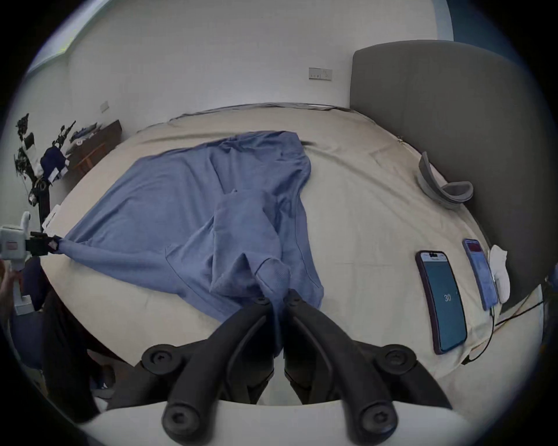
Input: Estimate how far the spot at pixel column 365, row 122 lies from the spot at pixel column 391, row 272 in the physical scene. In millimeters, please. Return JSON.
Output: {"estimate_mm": 886}
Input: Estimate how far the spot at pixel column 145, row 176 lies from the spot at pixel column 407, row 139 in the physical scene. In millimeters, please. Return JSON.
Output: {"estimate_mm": 968}
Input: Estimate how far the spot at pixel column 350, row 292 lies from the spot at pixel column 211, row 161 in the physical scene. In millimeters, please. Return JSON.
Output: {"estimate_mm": 413}
